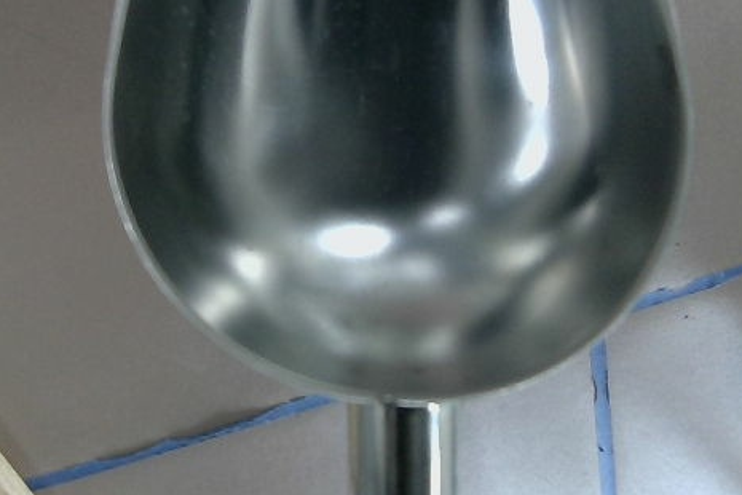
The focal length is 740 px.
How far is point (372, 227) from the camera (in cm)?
14.5
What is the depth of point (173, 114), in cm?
15.1
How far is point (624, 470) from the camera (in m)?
0.496
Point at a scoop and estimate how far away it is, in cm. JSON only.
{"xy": [396, 115], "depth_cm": 15.0}
